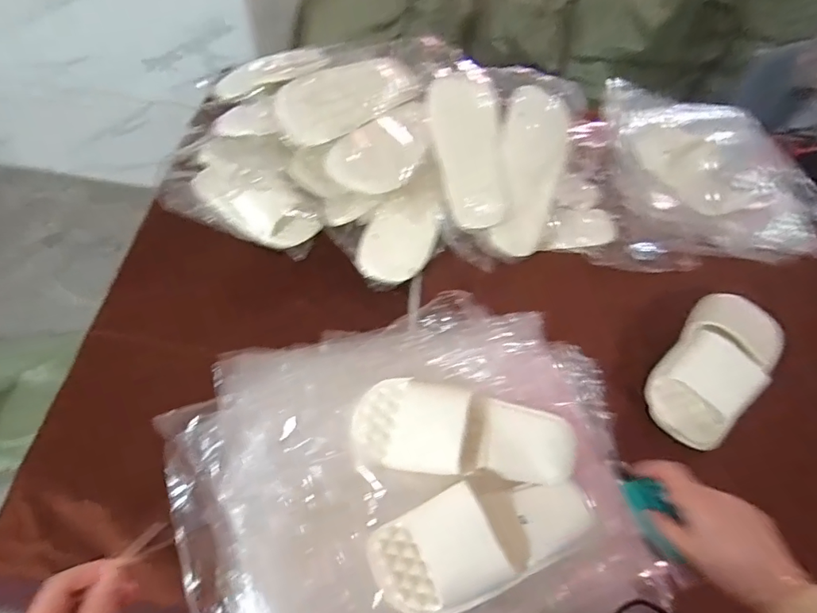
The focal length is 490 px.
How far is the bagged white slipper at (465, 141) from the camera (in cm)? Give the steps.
Edge pixels: (458, 70), (472, 230)
Real span parallel to the image plane ~ 23.5 cm
Span in the image = sqrt((472 - 458)**2 + (230 - 70)**2) = 161 px
Distance = focal length * real span / span in the image = 490 * 23.5 / 161 = 71.5 cm
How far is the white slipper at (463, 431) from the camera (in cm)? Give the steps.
Edge pixels: (350, 418), (577, 447)
Real span parallel to the image plane ~ 26.3 cm
Span in the image = sqrt((577 - 350)**2 + (447 - 418)**2) = 229 px
Distance = focal length * real span / span in the image = 490 * 26.3 / 229 = 56.3 cm
